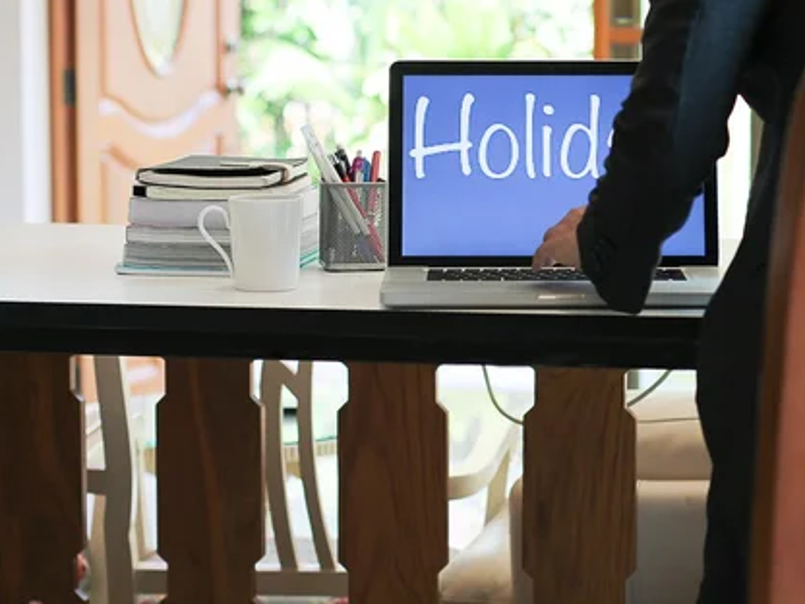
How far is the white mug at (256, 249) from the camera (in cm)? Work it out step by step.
Edges: (198, 229), (302, 229)
Real span ≈ 11.0 cm
Apparent span = 302 − 198 = 104 px
Focal length ≈ 3160 px
Depth = focal length × real span ÷ apparent span = 3160 × 11.0 ÷ 104 = 334.2 cm
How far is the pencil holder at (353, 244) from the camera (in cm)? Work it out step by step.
Edges: (353, 182), (353, 271)
Real span ≈ 9.8 cm
Apparent span = 271 − 182 = 89 px
Depth = focal length × real span ÷ apparent span = 3160 × 9.8 ÷ 89 = 348.0 cm
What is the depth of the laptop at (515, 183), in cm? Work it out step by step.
Edges: (387, 187), (717, 187)
Real span ≈ 35.8 cm
Apparent span = 717 − 387 = 330 px
Depth = focal length × real span ÷ apparent span = 3160 × 35.8 ÷ 330 = 342.8 cm
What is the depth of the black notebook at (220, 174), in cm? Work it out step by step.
Edges: (137, 170), (307, 174)
Real span ≈ 18.8 cm
Apparent span = √((307 − 137)² + (174 − 170)²) = 170 px
Depth = focal length × real span ÷ apparent span = 3160 × 18.8 ÷ 170 = 349.5 cm
